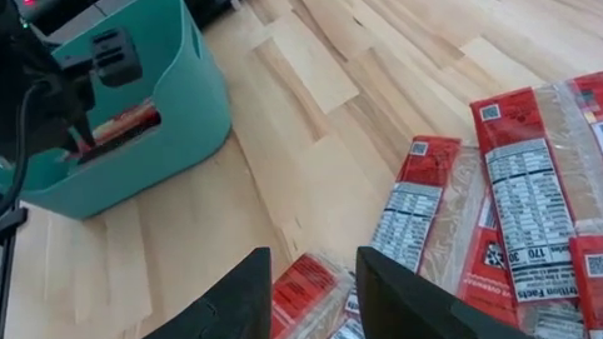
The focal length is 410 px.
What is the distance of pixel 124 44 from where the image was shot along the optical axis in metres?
0.340

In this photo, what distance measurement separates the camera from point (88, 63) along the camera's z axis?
0.335m

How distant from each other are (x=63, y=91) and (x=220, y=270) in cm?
20.1

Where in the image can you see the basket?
(153, 103)

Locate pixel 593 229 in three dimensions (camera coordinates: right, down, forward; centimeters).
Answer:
(16.9, 3.5, 24.1)

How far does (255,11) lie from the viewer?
58.7 centimetres

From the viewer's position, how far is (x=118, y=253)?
421 millimetres

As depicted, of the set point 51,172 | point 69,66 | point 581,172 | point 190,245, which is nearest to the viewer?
point 581,172

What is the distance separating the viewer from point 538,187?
26.8 cm

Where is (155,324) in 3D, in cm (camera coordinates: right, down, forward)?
(-13.2, 14.1, 35.2)

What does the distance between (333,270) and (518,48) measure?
0.842 feet

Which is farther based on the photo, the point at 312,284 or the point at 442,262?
the point at 312,284

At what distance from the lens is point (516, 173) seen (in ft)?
0.917

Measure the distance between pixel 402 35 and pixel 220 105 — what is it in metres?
0.207

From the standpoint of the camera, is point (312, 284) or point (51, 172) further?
point (51, 172)

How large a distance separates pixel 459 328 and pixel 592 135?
10.66 inches

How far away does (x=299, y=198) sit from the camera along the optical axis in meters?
0.373

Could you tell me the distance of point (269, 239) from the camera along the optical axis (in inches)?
14.09
